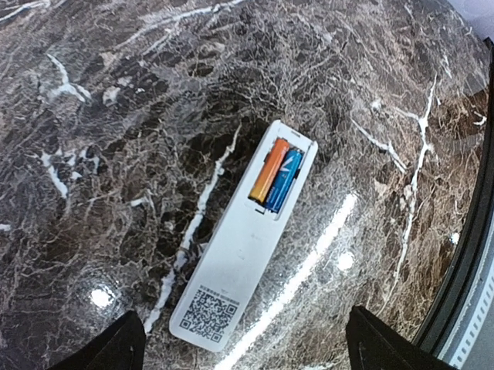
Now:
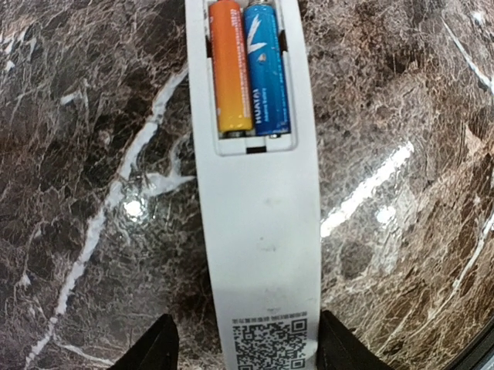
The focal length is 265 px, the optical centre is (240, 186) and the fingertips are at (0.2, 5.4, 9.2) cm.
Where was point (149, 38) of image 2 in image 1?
[187, 163]
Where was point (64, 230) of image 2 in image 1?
[143, 289]
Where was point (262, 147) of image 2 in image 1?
[262, 212]
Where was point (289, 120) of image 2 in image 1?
[279, 208]
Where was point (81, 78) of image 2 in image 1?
[145, 188]
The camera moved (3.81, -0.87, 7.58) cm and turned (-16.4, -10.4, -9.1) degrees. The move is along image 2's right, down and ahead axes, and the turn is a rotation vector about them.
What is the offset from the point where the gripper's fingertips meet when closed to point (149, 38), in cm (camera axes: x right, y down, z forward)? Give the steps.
In image 1: (187, 163)
Lens distortion: too large to triangulate
Depth ≈ 8.8 cm
Right of the camera ≈ -3.6 cm
Down from the camera ≈ -5.7 cm
From the fingertips = (right, down, depth) - fingertips = (-3.6, -5.7, 8.8) - (0.2, 5.4, 9.2) = (-3.8, -11.1, -0.4) cm
If I closed now, would that point be between the fingertips? no
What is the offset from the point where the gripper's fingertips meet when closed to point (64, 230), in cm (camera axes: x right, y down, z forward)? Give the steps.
In image 1: (143, 289)
Lens distortion: too large to triangulate
Depth ≈ 9.7 cm
Right of the camera ≈ -7.7 cm
Down from the camera ≈ 1.9 cm
From the fingertips = (right, down, depth) - fingertips = (-7.7, 1.9, 9.7) - (0.2, 5.4, 9.2) = (-7.9, -3.5, 0.5) cm
If I closed now, would that point be between the fingertips? no
